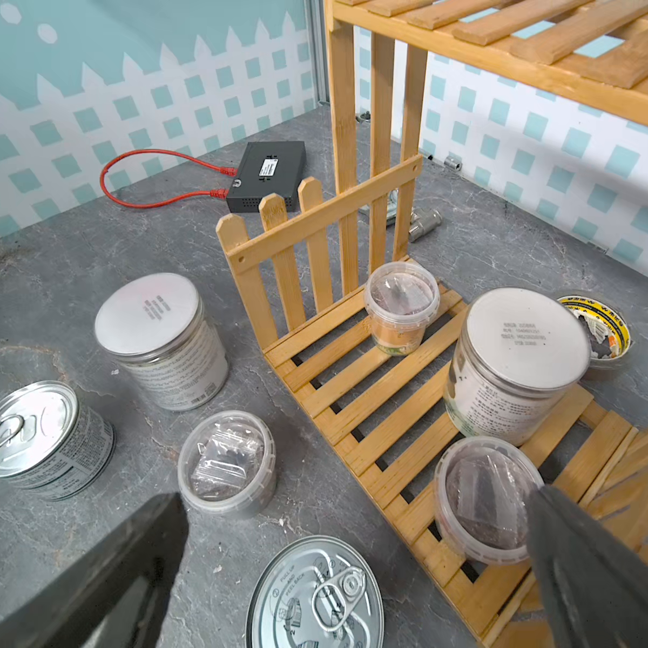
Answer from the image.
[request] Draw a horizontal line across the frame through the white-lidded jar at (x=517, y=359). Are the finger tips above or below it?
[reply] below
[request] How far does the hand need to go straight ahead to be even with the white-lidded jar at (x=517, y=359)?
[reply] 14.9 cm
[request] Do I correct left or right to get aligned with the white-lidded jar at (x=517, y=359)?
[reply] right
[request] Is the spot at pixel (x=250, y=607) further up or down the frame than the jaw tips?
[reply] down
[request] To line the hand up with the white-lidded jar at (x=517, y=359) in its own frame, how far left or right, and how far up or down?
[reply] 11.1 cm to the right and 5.0 cm down
